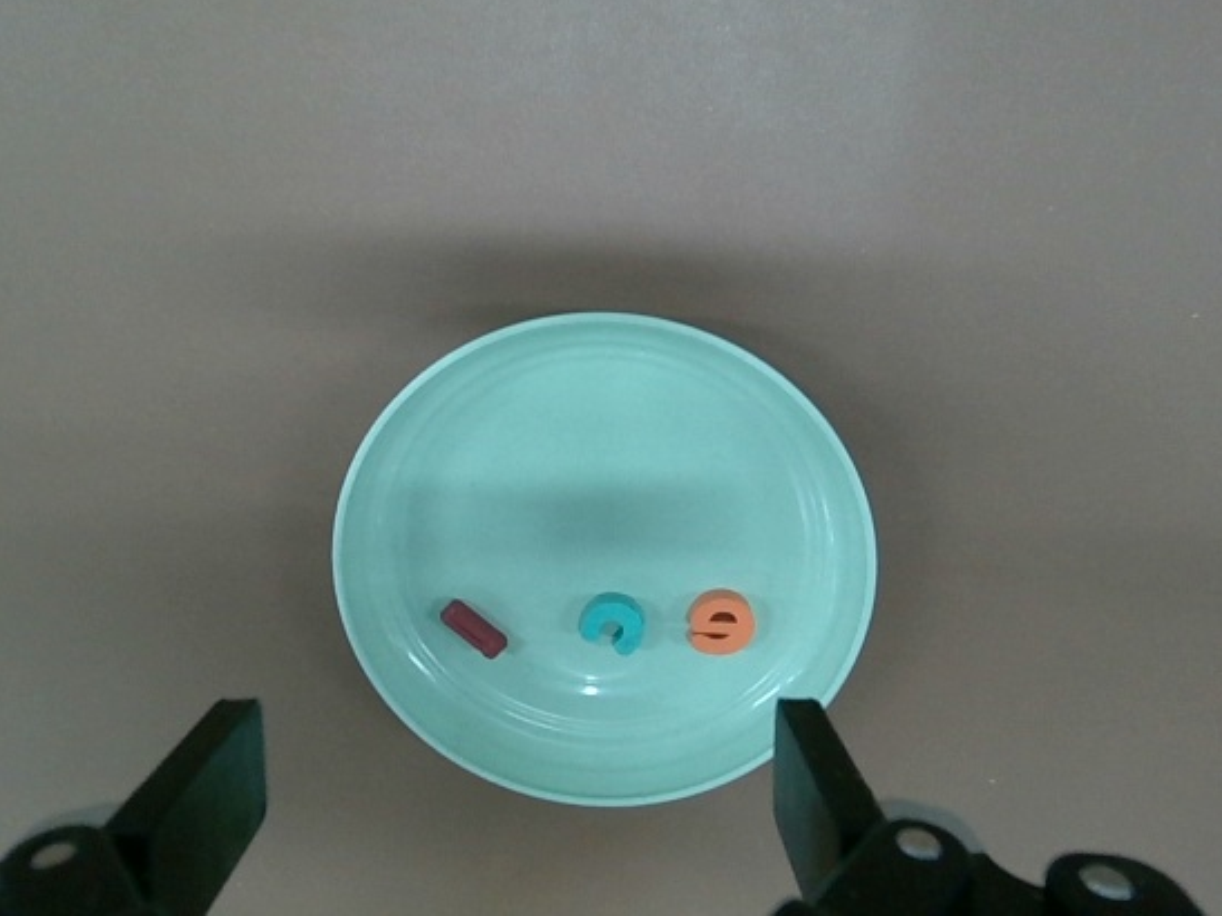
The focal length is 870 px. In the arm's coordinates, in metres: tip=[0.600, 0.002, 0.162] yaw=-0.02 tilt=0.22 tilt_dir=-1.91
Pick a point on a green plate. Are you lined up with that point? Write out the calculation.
Green plate: pixel (581, 456)
Spot straight below the gripper: (579, 426)
Gap right in the picture ≈ 0.001 m
Gap up in the picture ≈ -0.012 m
Picture right, in the arm's axes = (cos(yaw), sin(yaw)) = (cos(-0.02), sin(-0.02)) = (1.000, -0.020)
Picture up, in the arm's axes = (-sin(yaw), cos(yaw)) = (0.020, 1.000)
Move = gap right × picture right + gap up × picture up = 0.001 × (1.000, -0.020) + (-0.012) × (0.020, 1.000) = (0.001, -0.012) m
Target = tip + move = (0.600, 0.002) + (0.001, -0.012) = (0.601, -0.010) m
Distance to move = √(0.001² + (-0.012)²) = 0.012 m
Lined up (within 0.02 m)? 0.012 < 0.02, so yes
